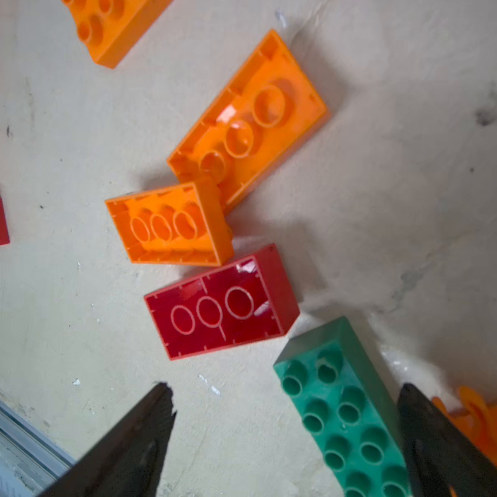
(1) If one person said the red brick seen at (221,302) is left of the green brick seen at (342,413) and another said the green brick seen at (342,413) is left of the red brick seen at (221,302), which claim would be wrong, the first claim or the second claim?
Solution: the second claim
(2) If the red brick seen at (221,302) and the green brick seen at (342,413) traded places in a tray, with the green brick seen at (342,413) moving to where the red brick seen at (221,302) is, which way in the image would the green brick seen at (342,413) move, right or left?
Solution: left
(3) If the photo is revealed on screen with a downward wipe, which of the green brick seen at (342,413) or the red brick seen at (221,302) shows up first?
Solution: the red brick
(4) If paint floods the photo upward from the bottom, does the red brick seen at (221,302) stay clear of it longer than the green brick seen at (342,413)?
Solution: yes
